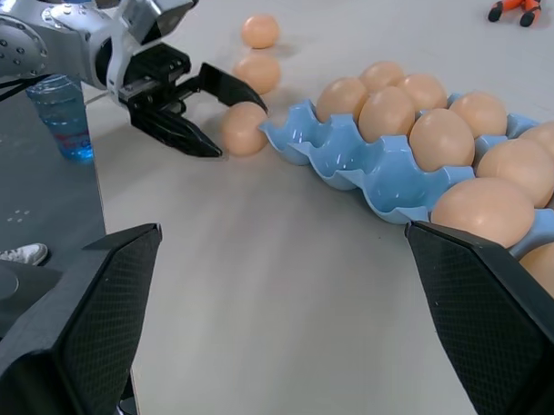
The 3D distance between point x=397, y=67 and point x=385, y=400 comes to 26.4 cm.
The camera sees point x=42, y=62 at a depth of 30.7 cm.
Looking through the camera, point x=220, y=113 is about 35.4 cm away.
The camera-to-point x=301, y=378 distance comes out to 17.6 cm.
